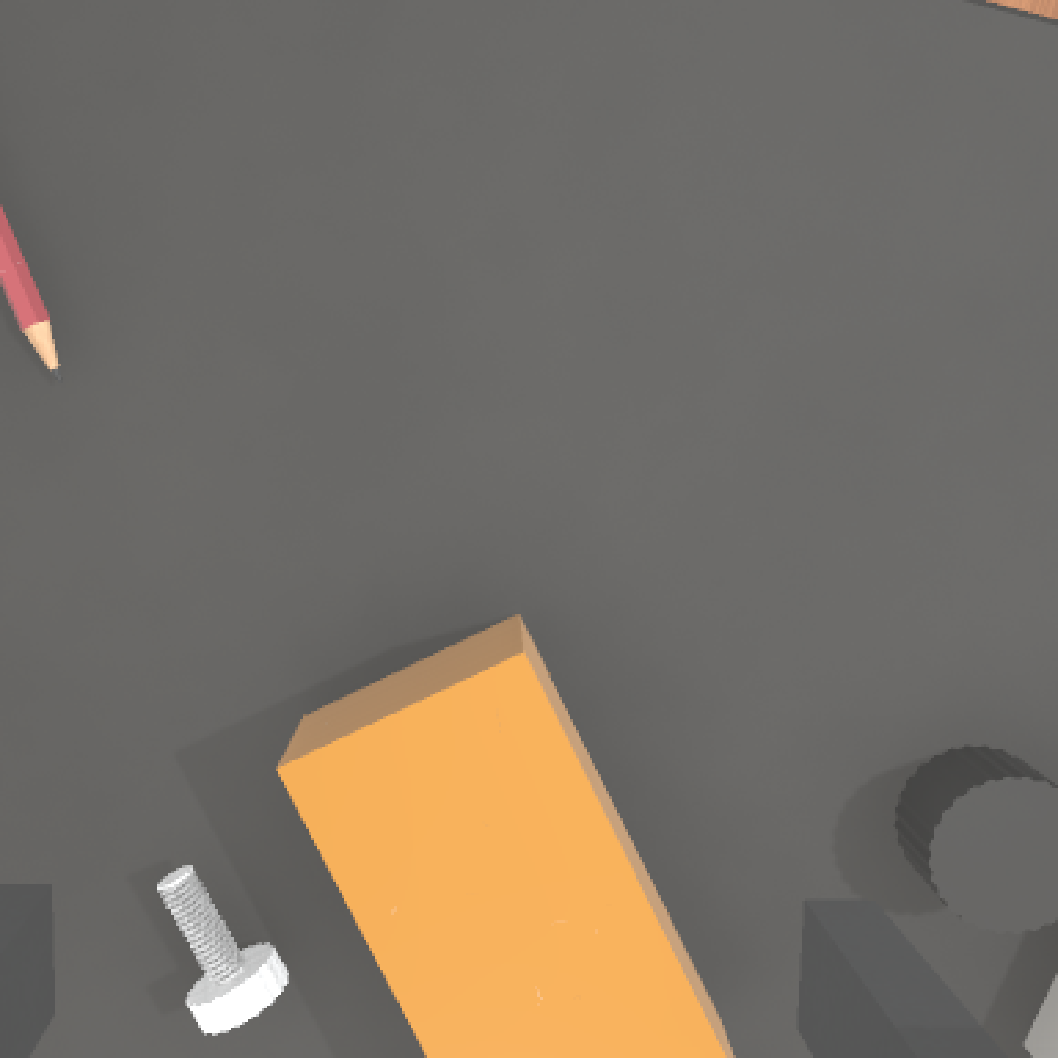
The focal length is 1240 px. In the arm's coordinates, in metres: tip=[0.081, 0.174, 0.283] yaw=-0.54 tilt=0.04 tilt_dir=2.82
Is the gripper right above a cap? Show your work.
Cap: at (996, 838)
Spot straight below the gripper: (461, 589)
Error right in the image ~ 0.119 m
Error up in the image ~ -0.049 m
Image right, in the arm's axes = (cos(yaw), sin(yaw)) = (cos(-0.54), sin(-0.54)) = (0.858, -0.514)
Image up, in the arm's axes = (-sin(yaw), cos(yaw)) = (0.514, 0.858)
Move = error right * image right + error up * image up = 0.119 * (0.858, -0.514) + (-0.049) * (0.514, 0.858) = (0.077, -0.103) m
New position = tip + move = (0.081, 0.174) + (0.077, -0.103) = (0.158, 0.071) m
Distance to move = sqrt(0.077**2 + (-0.103)**2) = 0.129 m
Lined up (within 0.02 m)? 0.129 >= 0.02, so no
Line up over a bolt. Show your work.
Bolt: at (227, 965)
Spot straight below the gripper: (461, 589)
Error right in the image ~ -0.054 m
Error up in the image ~ -0.089 m
Image right, in the arm's axes = (cos(yaw), sin(yaw)) = (cos(-0.54), sin(-0.54)) = (0.858, -0.514)
Image up, in the arm's axes = (-sin(yaw), cos(yaw)) = (0.514, 0.858)
Move = error right * image right + error up * image up = -0.054 * (0.858, -0.514) + (-0.089) * (0.514, 0.858) = (-0.092, -0.049) m
New position = tip + move = (0.081, 0.174) + (-0.092, -0.049) = (-0.011, 0.125) m
Distance to move = sqrt((-0.092)**2 + (-0.049)**2) = 0.104 m
Lined up before the move (within 0.02 m)? 0.104 >= 0.02, so no
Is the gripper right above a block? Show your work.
Block: at (494, 863)
Spot straight below the gripper: (461, 589)
Error right in the image ~ 0.009 m
Error up in the image ~ -0.052 m
Image right, in the arm's axes = (cos(yaw), sin(yaw)) = (cos(-0.54), sin(-0.54)) = (0.858, -0.514)
Image up, in the arm's axes = (-sin(yaw), cos(yaw)) = (0.514, 0.858)
Move = error right * image right + error up * image up = 0.009 * (0.858, -0.514) + (-0.052) * (0.514, 0.858) = (-0.019, -0.049) m
New position = tip + move = (0.081, 0.174) + (-0.019, -0.049) = (0.062, 0.125) m
Distance to move = sqrt((-0.019)**2 + (-0.049)**2) = 0.053 m
Lined up (within 0.02 m)? 0.053 >= 0.02, so no
